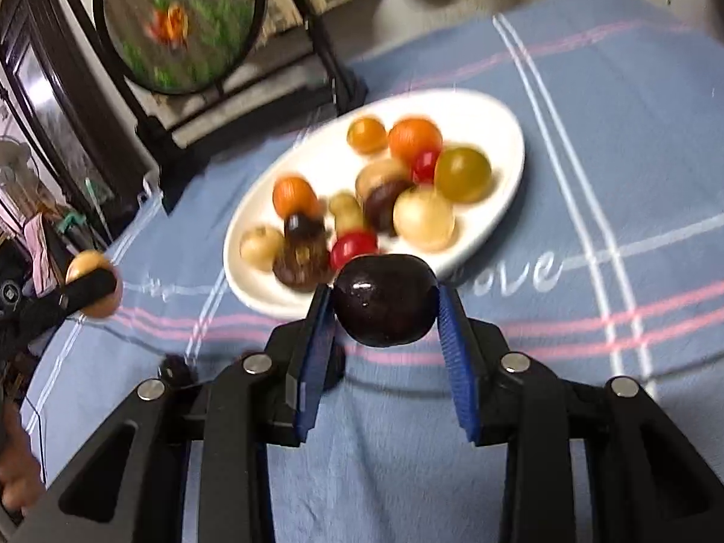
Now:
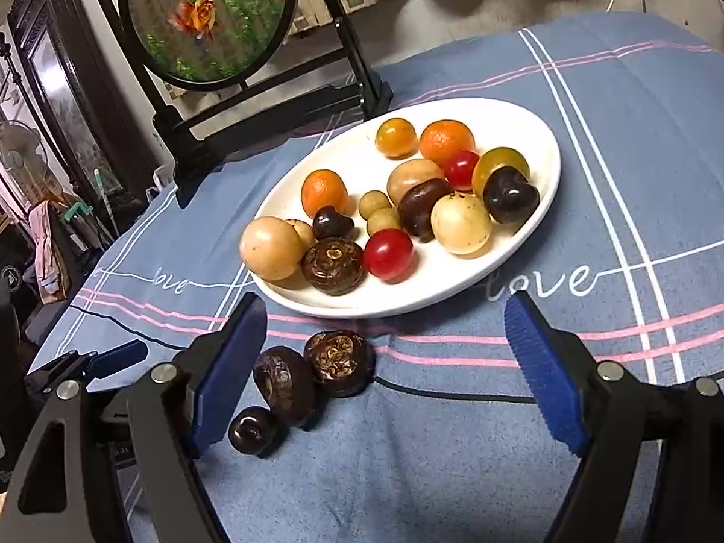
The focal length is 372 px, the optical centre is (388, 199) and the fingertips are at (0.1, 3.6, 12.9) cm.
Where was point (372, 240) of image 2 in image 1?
[339, 241]
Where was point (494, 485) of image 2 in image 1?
[457, 480]
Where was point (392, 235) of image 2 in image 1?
[357, 235]
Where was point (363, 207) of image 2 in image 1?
[333, 207]
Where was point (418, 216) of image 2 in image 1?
[383, 215]
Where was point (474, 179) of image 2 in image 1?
[436, 177]
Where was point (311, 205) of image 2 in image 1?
[282, 210]
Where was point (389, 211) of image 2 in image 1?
[356, 211]
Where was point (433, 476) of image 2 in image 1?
[398, 471]
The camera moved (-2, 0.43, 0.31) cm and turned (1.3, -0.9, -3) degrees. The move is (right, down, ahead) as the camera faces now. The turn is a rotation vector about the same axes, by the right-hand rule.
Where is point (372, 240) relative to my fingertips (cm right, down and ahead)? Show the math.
Same point in image 1: (339, 241)
Lens distortion: small
Without the rotation = (339, 241) rotated by (-1.3, 0.9, 3) degrees = (342, 247)
Parallax in x = 342 - 372 = -30 px
Pixels from centre = 342 - 388 = -46 px
Depth = (focal length × move right - pixels from centre × move ahead) / parallax = (372 × (-2) - (-46) × 0.31) / (-30) = (-744 - (-14.26)) / (-30) = -729.74 / (-30) = 24.3 cm
Right of the camera = (x - centre x) × depth / focal length = (372 - 388) × 24.3 / 372 = -1.0 cm
Down from the camera = (y - centre y) × depth / focal length = (240 - 199) × 24.3 / 372 = 2.7 cm
Offset = (right, down, depth) - fingertips = (-1.0, 2.7, 24.3) - (0.1, 3.6, 12.9) = (-1.1, -0.9, 11.4) cm
If I closed now, would that point be between the fingertips? no
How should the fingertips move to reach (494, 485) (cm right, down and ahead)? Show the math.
Same point in image 1: (457, 480)
Lens distortion: too large to triangulate
Depth ≈ 11.7 cm
Right of the camera ≈ 4.5 cm
Down from the camera ≈ 12.0 cm
Offset = (right, down, depth) - fingertips = (4.5, 12.0, 11.7) - (0.1, 3.6, 12.9) = (4.4, 8.4, -1.2) cm
If I closed now, would that point be between the fingertips? no
